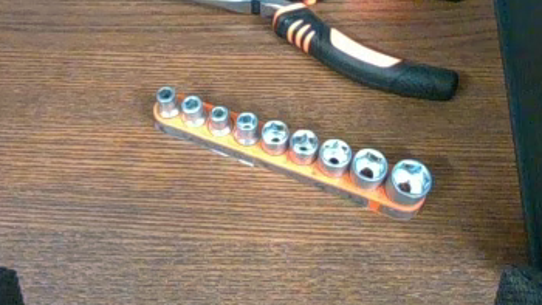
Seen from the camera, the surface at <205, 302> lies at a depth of 20 centimeters.
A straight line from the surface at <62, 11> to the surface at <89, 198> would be 12 centimeters long.
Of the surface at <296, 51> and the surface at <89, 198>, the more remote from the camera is the surface at <296, 51>.
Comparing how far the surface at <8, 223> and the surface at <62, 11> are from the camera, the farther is the surface at <62, 11>.
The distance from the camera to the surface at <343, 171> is 20 centimeters.
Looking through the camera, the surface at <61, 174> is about 22 centimeters away.
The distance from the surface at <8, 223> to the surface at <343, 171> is 14 centimeters.
